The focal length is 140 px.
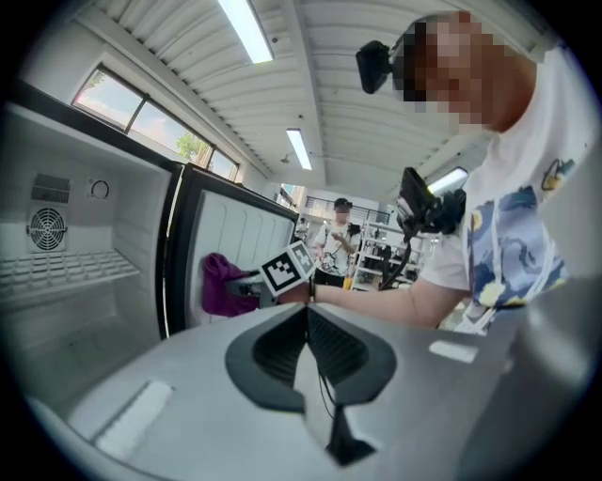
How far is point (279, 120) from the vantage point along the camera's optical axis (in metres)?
1.86

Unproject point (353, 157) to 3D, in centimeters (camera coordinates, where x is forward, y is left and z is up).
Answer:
(241.1, -96.2, 147.1)

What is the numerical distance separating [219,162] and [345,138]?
2.65 m

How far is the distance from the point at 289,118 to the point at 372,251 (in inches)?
131.37

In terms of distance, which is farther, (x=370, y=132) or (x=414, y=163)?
(x=414, y=163)

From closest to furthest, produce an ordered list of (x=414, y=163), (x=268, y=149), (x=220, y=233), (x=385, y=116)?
(x=220, y=233) → (x=385, y=116) → (x=414, y=163) → (x=268, y=149)

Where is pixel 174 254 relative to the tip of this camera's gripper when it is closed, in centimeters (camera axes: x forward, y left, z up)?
(6.4, 20.6, 2.3)

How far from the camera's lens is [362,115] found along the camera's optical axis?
140.4 cm

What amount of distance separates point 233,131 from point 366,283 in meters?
4.47

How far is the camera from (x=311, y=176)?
3.63 meters

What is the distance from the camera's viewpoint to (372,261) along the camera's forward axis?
3196 mm

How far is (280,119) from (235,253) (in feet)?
7.89

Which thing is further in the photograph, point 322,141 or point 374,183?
point 374,183

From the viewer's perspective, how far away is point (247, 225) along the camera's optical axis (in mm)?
316

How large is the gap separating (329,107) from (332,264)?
76.35 inches

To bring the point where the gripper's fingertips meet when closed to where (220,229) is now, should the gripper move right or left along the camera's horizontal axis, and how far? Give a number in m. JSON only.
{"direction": "left", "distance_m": 0.166}

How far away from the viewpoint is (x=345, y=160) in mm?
2477

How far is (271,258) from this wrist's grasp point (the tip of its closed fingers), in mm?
134

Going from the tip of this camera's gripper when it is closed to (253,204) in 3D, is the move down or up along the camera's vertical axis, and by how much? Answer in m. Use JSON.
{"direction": "up", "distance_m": 0.124}

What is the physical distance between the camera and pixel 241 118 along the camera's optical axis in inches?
74.41

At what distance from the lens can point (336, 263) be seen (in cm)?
145.2

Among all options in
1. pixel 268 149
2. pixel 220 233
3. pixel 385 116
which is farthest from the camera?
pixel 268 149

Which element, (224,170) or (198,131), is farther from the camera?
(224,170)

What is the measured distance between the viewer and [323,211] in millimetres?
3804

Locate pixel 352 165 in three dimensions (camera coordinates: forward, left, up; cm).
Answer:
(271.4, -104.4, 144.9)

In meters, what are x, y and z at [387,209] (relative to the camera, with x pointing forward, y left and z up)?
(3.599, -2.373, 0.717)

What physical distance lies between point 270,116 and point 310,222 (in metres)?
2.65
